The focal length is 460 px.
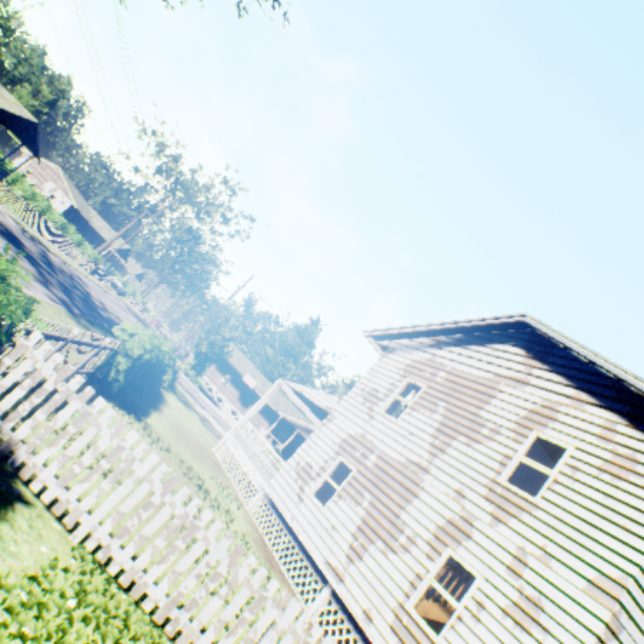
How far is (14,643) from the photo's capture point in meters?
3.66

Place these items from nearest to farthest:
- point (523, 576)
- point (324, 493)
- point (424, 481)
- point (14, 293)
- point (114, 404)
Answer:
point (14, 293) → point (523, 576) → point (114, 404) → point (424, 481) → point (324, 493)

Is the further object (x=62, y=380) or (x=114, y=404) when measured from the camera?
(x=114, y=404)

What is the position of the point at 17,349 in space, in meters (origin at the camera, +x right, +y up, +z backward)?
(-3.81, -0.33, -5.47)

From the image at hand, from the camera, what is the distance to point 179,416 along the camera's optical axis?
813 inches

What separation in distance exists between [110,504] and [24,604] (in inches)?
63.1

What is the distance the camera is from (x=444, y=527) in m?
11.8

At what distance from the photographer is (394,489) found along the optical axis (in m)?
13.4

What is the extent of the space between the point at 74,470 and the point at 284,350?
68.5 m

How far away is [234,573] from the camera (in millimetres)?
5848

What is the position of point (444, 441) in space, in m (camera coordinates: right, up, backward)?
(3.36, -3.26, -13.58)

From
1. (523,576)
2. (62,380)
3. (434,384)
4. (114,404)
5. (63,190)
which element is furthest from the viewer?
(63,190)

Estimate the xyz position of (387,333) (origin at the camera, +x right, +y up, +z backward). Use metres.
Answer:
(2.50, -0.36, -18.39)

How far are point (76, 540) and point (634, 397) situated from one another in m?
11.5

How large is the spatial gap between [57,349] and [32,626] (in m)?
4.93

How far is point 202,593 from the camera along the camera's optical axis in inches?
226

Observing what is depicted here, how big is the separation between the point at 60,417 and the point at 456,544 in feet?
30.5

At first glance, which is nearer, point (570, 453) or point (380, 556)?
point (570, 453)

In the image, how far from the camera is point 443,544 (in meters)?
11.5

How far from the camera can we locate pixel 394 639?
10.6 meters

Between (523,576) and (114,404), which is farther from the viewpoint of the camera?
(114,404)

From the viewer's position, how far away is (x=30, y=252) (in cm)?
2224

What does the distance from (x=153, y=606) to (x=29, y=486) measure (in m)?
2.05
